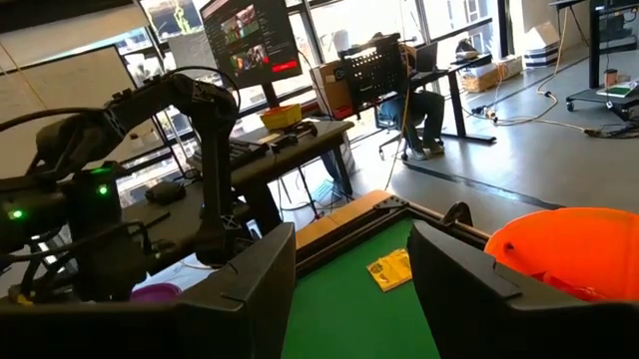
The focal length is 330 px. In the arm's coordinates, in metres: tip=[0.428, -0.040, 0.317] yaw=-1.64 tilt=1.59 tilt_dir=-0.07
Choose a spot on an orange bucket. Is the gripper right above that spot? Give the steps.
Orange bucket: at (571, 243)
Where the gripper would land: below the image
Gap right in the image ≈ 0.218 m
Gap up in the image ≈ 0.228 m
Image right, in the arm's axes = (cos(yaw), sin(yaw)) = (cos(-1.64), sin(-1.64)) = (-0.069, -0.998)
Image up, in the arm's axes = (-sin(yaw), cos(yaw)) = (0.998, -0.069)
Move = gap right × image right + gap up × image up = 0.218 × (-0.069, -0.998) + 0.228 × (0.998, -0.069) = (0.213, -0.233) m
New position = tip + move = (0.428, -0.040) + (0.213, -0.233) = (0.641, -0.273) m
Length of the move = √(0.213² + (-0.233)²) = 0.316 m
Lined up (within 0.02 m)? 0.316 ≥ 0.02, so no
